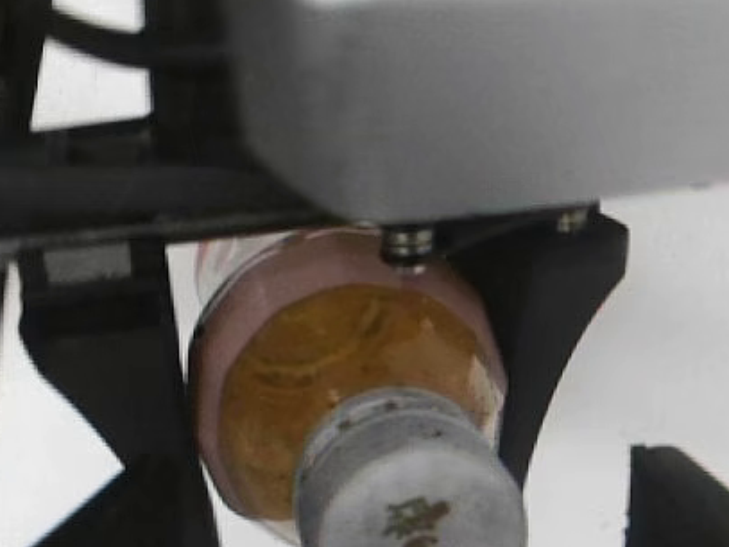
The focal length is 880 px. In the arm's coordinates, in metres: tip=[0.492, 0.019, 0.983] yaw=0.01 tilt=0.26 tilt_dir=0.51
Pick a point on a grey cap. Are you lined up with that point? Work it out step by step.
Grey cap: at (407, 503)
Spot straight below the gripper: (413, 518)
Gap right in the picture ≈ -0.003 m
Gap up in the picture ≈ 0.006 m
Picture right, in the arm's axes = (cos(yaw), sin(yaw)) = (cos(0.01), sin(0.01)) = (1.000, 0.010)
Picture up, in the arm's axes = (-sin(yaw), cos(yaw)) = (-0.010, 1.000)
Move = gap right × picture right + gap up × picture up = -0.003 × (1.000, 0.010) + 0.006 × (-0.010, 1.000) = (-0.003, 0.006) m
New position = tip + move = (0.492, 0.019) + (-0.003, 0.006) = (0.489, 0.025) m
Length of the move = √((-0.003)² + 0.006²) = 0.007 m
Lined up (within 0.02 m)? 0.007 < 0.02, so yes
